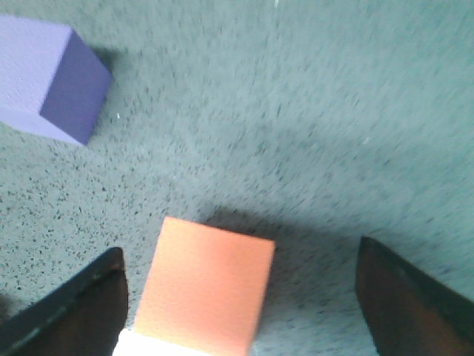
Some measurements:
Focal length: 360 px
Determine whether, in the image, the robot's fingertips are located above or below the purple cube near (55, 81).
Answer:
Below.
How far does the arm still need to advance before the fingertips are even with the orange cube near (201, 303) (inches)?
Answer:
Roughly 1.9 inches.
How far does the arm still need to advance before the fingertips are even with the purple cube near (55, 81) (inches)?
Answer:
Roughly 5.1 inches.
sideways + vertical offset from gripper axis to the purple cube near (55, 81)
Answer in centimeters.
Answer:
Left 11.3 centimeters; up 4.2 centimeters.
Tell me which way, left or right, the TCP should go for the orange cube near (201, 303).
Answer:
Left.
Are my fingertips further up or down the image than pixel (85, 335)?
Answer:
Up.
